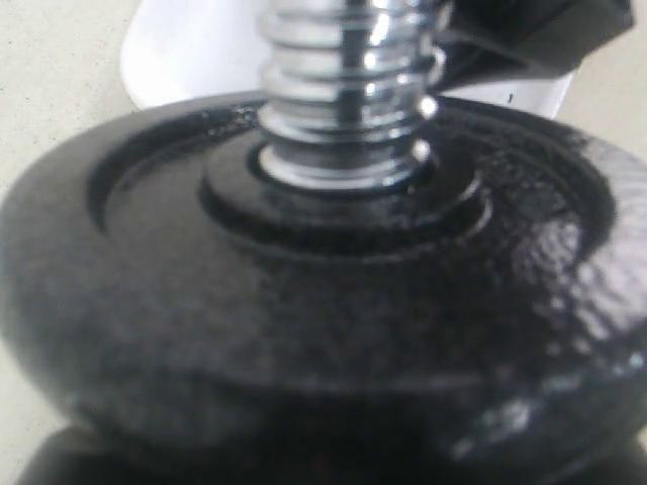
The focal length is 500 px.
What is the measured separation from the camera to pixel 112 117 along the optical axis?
25.4cm

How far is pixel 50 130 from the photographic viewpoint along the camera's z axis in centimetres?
25.5

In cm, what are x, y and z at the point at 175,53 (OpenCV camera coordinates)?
(-7.5, -8.6, 25.8)

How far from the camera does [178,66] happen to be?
0.26 metres

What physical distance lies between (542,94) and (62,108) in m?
0.24

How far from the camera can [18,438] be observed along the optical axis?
0.23 metres

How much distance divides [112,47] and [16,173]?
3.15 inches

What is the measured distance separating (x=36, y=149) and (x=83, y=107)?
3.1cm

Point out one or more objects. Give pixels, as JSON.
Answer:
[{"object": "dumbbell bar", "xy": [344, 91]}]

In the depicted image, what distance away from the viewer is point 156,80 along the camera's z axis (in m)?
0.26

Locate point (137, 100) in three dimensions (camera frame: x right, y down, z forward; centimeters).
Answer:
(-9.3, -6.0, 25.2)

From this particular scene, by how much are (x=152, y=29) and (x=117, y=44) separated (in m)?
0.02

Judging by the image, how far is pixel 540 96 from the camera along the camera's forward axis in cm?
24.3

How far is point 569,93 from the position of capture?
24.2 centimetres

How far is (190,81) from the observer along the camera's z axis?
0.26 meters
